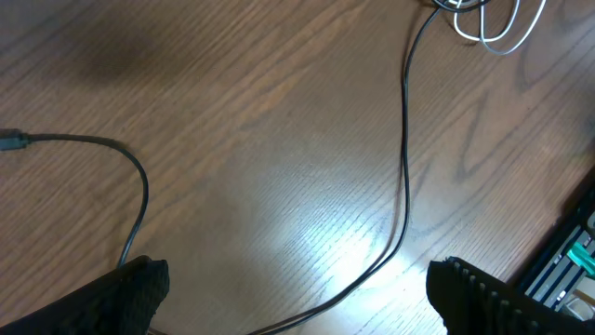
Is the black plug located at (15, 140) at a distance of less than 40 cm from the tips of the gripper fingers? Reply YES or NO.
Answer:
YES
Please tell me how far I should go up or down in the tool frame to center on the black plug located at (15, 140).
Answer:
down 2.8 cm
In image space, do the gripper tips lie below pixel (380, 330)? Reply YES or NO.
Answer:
NO
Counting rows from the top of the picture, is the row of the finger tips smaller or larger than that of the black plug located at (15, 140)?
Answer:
larger
